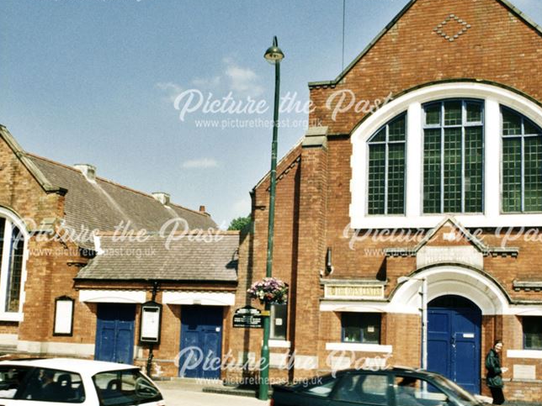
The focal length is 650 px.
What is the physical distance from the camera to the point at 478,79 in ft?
58.6

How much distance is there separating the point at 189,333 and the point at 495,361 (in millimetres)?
9444

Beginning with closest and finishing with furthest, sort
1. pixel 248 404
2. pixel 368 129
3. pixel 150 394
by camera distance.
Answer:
pixel 150 394 < pixel 248 404 < pixel 368 129

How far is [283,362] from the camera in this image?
17.8 meters

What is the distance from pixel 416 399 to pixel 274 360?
28.7 ft

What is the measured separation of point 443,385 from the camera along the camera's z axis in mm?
9720

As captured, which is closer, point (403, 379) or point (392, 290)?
point (403, 379)

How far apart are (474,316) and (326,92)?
25.4 feet

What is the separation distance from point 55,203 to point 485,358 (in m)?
14.8

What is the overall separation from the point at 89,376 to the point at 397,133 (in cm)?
1253

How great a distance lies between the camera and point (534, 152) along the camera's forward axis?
17.4 meters

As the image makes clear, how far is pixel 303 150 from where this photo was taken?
18577mm

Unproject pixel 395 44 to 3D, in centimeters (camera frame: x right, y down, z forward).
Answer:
(360, -457, 1888)

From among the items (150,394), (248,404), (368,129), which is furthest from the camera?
(368,129)

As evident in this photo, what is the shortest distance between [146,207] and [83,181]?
17.8 ft

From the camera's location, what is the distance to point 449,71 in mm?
18199

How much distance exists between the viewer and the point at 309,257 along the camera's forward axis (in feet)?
58.4

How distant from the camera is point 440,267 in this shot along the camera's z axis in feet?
54.8

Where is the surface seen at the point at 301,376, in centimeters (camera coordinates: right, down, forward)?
(83, 469, 1732)

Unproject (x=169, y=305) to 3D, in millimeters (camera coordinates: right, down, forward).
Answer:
(-3197, 3242, 20382)

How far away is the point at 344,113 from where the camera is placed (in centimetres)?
1914

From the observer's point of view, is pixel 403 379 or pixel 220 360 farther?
pixel 220 360
